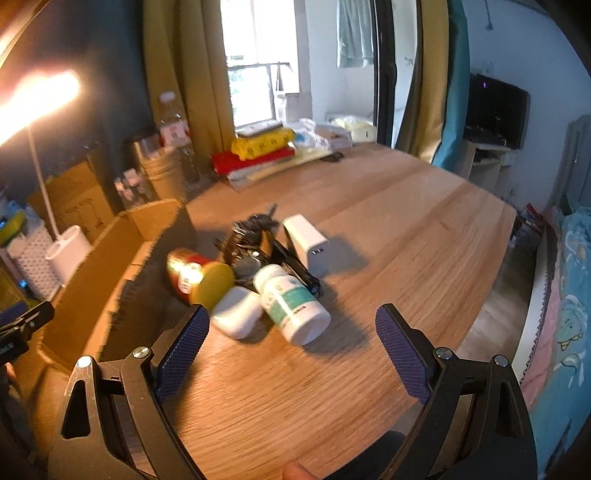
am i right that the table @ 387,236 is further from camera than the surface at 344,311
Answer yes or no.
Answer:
yes
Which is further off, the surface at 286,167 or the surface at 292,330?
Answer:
It's the surface at 286,167.
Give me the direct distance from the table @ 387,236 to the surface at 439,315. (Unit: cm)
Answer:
Best guess: 13.3 cm.
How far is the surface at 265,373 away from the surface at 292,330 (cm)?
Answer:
Just about 5.0 cm.
